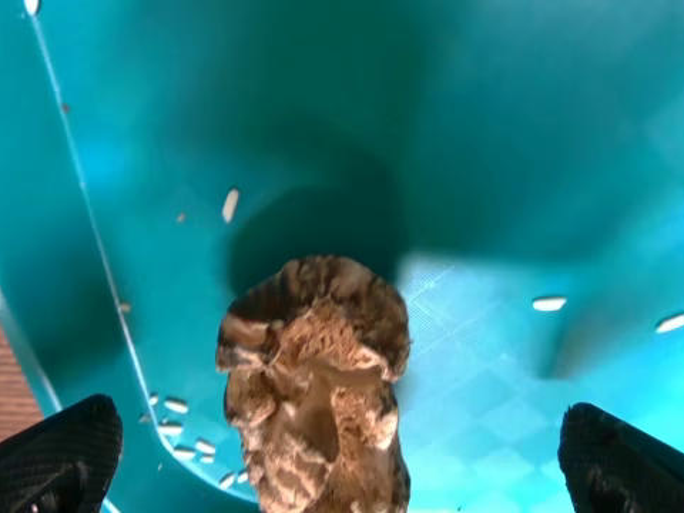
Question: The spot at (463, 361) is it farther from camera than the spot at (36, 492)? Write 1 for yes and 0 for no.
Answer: 1

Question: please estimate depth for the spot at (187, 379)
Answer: Depth: 11.4 cm.

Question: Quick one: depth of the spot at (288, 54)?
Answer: Maybe 7.6 cm.

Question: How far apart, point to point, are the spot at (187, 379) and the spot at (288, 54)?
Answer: Approximately 7.9 cm.

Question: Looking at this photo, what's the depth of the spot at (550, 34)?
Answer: 7.2 cm or so.

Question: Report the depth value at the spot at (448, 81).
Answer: Looks like 7.7 cm.

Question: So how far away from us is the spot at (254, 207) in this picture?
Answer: The camera is 9.0 cm from the spot at (254, 207).

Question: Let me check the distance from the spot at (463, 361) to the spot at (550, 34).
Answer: It comes to 6.7 cm.

